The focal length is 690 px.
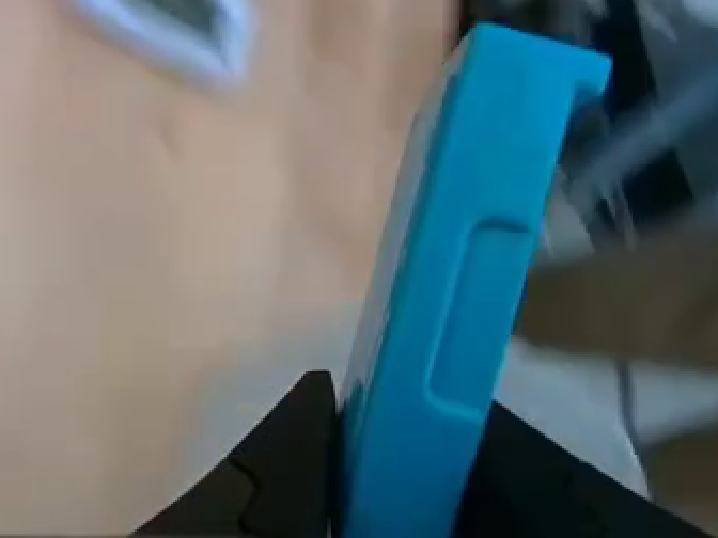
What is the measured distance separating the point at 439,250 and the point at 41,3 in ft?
0.678

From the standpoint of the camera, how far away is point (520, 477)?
0.236 ft

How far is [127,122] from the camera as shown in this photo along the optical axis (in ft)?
0.775

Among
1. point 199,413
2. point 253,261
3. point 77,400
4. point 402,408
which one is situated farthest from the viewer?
point 253,261

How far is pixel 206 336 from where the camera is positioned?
0.785 feet

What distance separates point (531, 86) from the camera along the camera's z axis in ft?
0.244

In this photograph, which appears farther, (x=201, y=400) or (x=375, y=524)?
(x=201, y=400)

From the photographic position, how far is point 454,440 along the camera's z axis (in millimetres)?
76

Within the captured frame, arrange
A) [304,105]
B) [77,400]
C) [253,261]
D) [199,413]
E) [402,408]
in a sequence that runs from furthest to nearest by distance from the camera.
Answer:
[304,105], [253,261], [199,413], [77,400], [402,408]

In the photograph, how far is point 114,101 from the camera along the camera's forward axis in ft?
0.770

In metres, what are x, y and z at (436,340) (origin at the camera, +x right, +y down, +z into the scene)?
(0.008, 0.008, 0.076)

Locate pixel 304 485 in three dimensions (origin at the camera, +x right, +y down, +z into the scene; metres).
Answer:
(-0.006, 0.022, 0.068)

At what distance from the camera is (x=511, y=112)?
75 mm

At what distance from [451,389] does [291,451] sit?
0.062 feet

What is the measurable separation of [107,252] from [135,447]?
63 millimetres

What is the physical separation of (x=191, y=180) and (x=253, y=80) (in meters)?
0.057

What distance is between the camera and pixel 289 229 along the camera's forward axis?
0.903 ft

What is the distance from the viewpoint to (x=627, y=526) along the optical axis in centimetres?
6.3

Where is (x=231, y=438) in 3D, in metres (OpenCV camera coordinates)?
(-0.045, 0.059, 0.237)

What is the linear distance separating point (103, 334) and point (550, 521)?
0.181 metres

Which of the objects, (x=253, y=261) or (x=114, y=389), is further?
(x=253, y=261)

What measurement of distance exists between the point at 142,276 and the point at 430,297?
172 millimetres

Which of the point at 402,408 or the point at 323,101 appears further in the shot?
the point at 323,101
